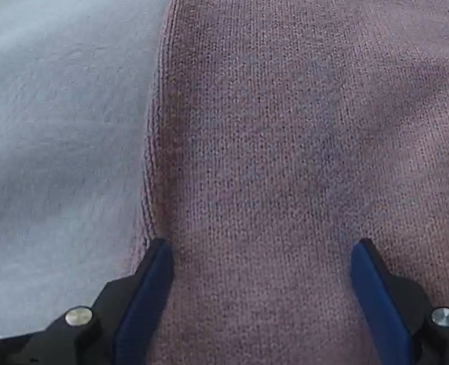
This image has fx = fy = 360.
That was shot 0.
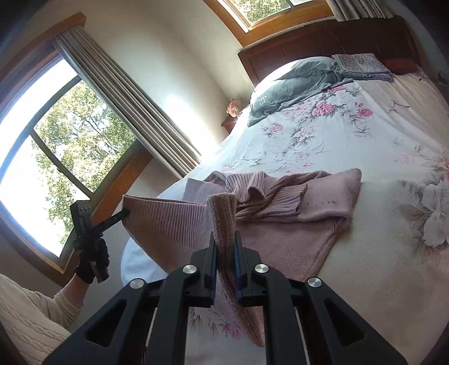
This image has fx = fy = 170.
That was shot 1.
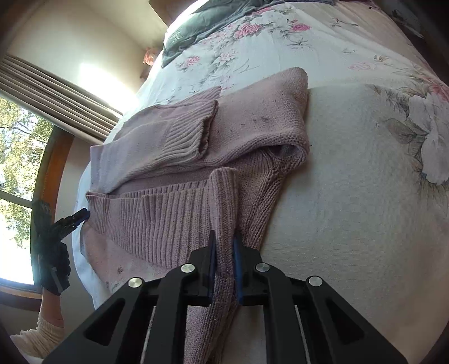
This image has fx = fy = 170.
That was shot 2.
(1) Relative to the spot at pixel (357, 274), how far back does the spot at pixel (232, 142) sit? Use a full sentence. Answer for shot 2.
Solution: The spot at pixel (232, 142) is more remote from the camera than the spot at pixel (357, 274) by 0.074 m.
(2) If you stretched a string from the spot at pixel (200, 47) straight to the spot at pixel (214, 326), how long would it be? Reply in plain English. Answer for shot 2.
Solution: Straight-line distance, the spot at pixel (200, 47) to the spot at pixel (214, 326): 1.031 m.
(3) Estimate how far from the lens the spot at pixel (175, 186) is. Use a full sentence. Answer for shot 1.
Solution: The range from the camera to the spot at pixel (175, 186) is 0.877 m.
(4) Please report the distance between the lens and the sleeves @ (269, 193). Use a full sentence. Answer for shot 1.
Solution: The sleeves @ (269, 193) sit 0.351 m from the camera.
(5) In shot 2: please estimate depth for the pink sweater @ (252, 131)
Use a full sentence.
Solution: Looking through the camera, the pink sweater @ (252, 131) is about 0.141 m away.
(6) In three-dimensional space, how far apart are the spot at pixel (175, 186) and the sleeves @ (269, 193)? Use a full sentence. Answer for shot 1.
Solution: The actual distance between the spot at pixel (175, 186) and the sleeves @ (269, 193) is close to 0.633 m.
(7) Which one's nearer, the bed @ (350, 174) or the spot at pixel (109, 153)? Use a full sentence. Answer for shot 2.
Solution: Between the spot at pixel (109, 153) and the bed @ (350, 174), the nearer to the camera turns out to be the bed @ (350, 174).
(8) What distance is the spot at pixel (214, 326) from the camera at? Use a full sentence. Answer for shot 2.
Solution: The spot at pixel (214, 326) sits 0.090 m from the camera.
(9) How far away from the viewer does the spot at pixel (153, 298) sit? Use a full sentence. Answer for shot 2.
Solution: The distance between the camera and the spot at pixel (153, 298) comes out to 0.061 m.
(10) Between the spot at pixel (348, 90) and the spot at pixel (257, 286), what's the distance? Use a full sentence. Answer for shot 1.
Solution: The real-world distance between the spot at pixel (348, 90) and the spot at pixel (257, 286) is approximately 1.080 m.
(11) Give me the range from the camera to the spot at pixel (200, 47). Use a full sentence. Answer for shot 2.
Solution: The scene depth at the spot at pixel (200, 47) is 0.664 m.
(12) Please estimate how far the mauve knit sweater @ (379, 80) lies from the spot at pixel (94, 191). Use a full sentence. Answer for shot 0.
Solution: The vector from the mauve knit sweater @ (379, 80) to the spot at pixel (94, 191) has a length of 0.121 m.
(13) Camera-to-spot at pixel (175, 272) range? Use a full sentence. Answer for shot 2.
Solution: The spot at pixel (175, 272) appears at a camera distance of 0.072 m.
